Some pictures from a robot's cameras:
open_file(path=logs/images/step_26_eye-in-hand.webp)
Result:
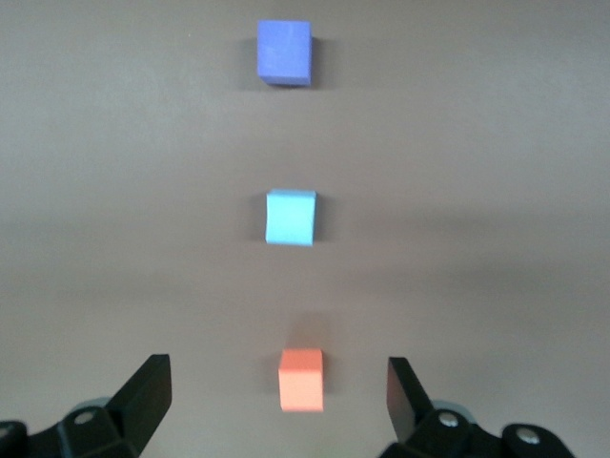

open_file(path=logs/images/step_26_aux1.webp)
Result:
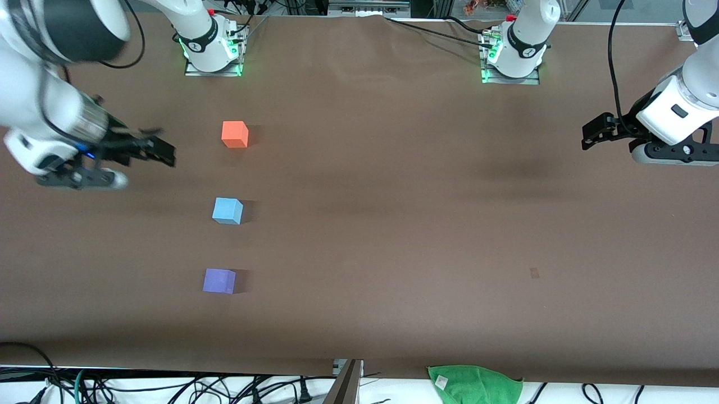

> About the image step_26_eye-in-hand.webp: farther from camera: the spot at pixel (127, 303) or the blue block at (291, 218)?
I'd go with the spot at pixel (127, 303).
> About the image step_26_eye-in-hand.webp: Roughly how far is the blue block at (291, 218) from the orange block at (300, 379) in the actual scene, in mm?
About 235 mm, straight-line.
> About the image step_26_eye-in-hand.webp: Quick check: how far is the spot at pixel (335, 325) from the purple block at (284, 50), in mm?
Best guess: 387 mm.
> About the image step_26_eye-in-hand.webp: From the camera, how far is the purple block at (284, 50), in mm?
That's 423 mm.
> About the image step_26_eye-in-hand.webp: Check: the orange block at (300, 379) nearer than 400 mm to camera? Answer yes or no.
No.
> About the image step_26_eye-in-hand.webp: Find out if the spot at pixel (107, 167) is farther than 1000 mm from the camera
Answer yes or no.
No.
